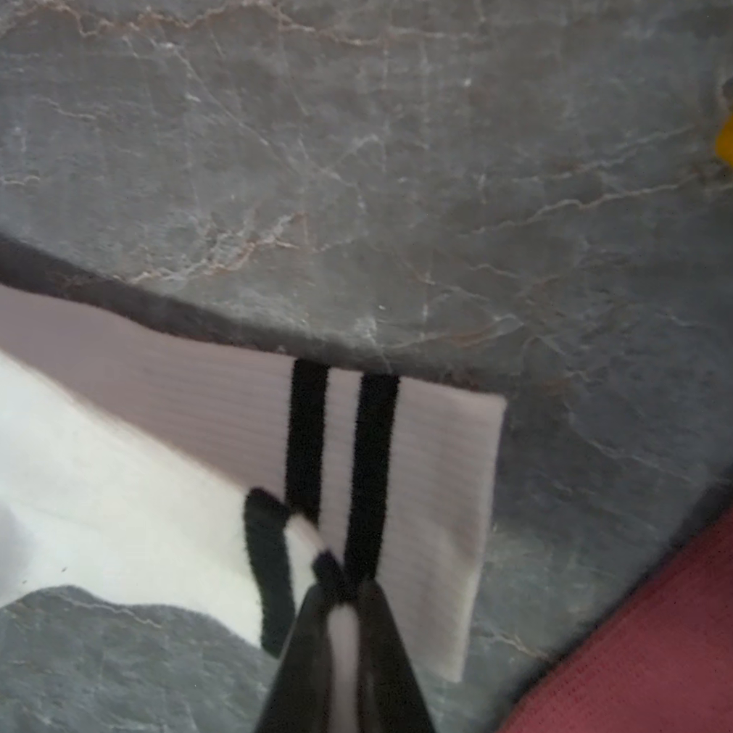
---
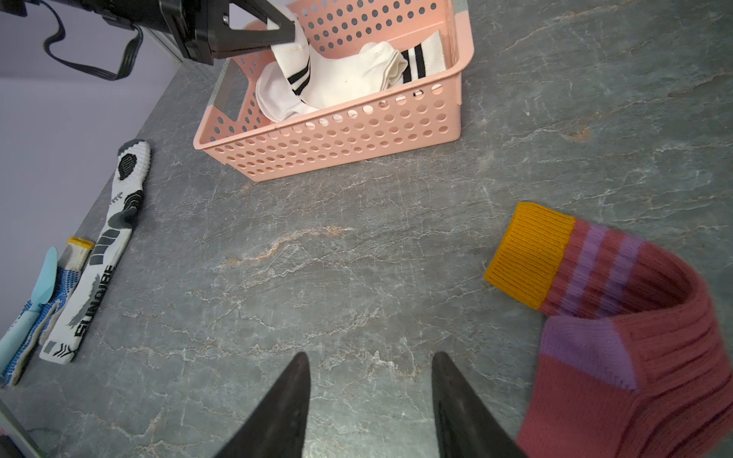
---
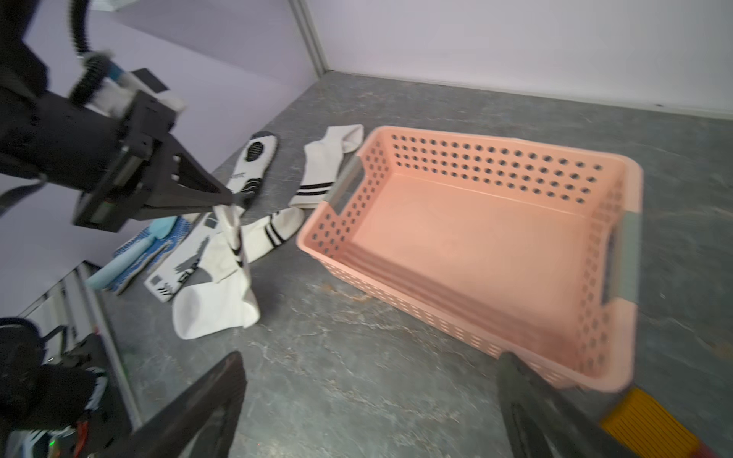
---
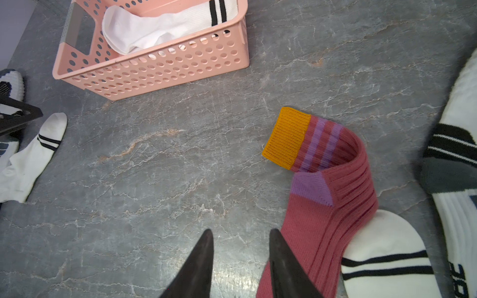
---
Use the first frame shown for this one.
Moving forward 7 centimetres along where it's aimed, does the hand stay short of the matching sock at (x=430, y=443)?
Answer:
No.
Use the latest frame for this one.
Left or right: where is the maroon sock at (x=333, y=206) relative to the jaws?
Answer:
Right.
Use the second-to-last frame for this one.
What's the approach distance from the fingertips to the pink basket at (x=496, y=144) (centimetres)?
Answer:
25.3 centimetres.
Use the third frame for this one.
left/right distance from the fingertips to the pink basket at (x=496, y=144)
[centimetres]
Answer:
Right by 15.0 centimetres.
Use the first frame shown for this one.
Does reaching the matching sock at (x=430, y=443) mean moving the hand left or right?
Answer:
Right.
